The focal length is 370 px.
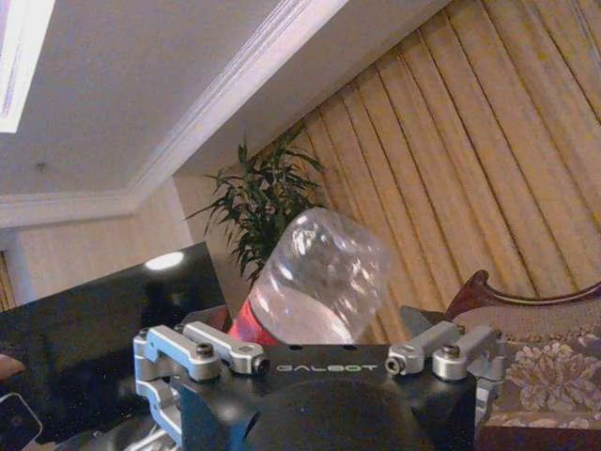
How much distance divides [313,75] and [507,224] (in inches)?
56.50

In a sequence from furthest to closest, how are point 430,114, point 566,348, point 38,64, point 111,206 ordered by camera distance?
point 111,206
point 430,114
point 38,64
point 566,348

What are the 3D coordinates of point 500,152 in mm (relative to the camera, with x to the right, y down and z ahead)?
(1138, -419, 2034)

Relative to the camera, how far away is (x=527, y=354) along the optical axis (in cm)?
137.3

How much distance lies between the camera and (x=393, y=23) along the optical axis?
2043 millimetres

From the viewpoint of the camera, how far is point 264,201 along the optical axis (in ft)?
7.322

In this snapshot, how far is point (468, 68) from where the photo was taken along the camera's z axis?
208.7cm

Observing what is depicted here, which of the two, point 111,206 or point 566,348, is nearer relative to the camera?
point 566,348

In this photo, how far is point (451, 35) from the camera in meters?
2.129

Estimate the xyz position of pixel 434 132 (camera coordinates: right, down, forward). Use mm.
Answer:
(850, -587, 2263)

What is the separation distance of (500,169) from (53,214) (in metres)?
3.166

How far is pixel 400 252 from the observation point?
2.519 metres

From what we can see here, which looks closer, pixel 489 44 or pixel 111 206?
pixel 489 44

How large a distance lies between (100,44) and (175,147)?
1126mm

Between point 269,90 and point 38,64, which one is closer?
point 38,64

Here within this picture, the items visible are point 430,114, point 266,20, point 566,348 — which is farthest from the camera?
point 430,114

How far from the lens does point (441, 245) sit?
233.4cm

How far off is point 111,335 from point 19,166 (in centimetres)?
125.8

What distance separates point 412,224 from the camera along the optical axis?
8.007 ft

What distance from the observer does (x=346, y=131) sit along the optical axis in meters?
2.682

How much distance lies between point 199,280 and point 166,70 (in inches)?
52.44

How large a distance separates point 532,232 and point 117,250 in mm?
2992

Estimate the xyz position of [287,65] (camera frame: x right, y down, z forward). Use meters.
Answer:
(-0.050, -0.897, 2.018)
